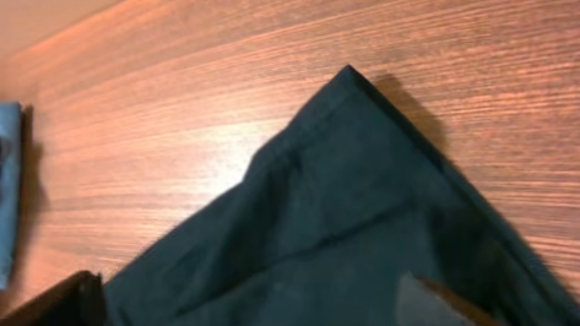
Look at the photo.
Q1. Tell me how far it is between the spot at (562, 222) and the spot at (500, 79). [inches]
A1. 2.8 inches

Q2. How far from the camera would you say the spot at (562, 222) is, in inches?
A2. 7.1 inches

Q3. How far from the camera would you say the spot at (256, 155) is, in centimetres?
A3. 27.2 centimetres

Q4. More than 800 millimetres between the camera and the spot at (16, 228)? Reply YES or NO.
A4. NO

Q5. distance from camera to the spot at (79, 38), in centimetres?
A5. 46.0 centimetres

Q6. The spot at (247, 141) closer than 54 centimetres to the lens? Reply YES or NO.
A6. YES

